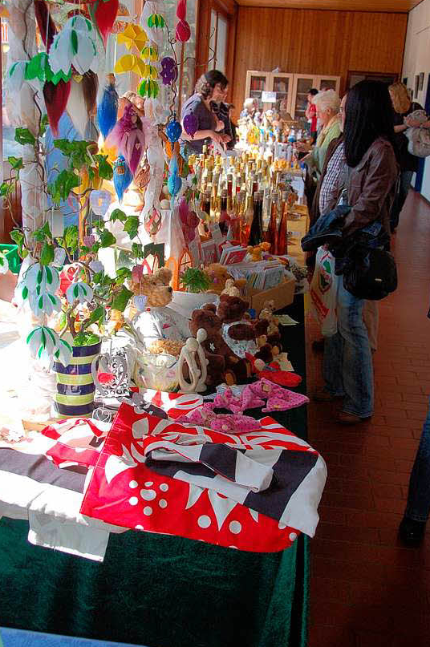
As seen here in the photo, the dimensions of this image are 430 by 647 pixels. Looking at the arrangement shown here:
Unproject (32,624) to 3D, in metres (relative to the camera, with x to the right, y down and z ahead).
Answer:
(-0.41, 0.68, 1.58)

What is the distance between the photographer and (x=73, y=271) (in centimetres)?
157

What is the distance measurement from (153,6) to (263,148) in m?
5.90

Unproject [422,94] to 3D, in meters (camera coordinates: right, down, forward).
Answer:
(3.90, -4.31, 13.08)

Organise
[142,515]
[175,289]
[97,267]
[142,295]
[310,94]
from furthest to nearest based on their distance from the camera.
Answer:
[310,94] → [175,289] → [142,295] → [97,267] → [142,515]

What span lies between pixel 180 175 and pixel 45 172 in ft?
2.75

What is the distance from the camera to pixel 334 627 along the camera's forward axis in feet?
7.06

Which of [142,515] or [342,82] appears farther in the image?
[342,82]

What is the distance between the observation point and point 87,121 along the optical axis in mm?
1569

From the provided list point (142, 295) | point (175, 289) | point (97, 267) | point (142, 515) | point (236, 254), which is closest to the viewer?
point (142, 515)

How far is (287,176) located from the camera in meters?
6.75

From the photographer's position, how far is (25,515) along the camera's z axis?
1.42 meters

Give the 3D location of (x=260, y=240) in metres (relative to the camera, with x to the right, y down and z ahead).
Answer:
(0.25, -0.46, 3.91)

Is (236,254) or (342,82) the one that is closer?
(236,254)

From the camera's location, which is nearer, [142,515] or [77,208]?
[142,515]

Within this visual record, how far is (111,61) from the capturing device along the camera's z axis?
209 cm

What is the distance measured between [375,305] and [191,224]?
2.11m

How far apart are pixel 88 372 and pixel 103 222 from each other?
1.13ft

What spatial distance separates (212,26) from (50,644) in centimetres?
1237

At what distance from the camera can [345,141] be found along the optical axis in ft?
10.4

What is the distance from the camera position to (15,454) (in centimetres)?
146

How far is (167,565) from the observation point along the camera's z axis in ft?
4.63

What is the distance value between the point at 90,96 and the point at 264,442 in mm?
853
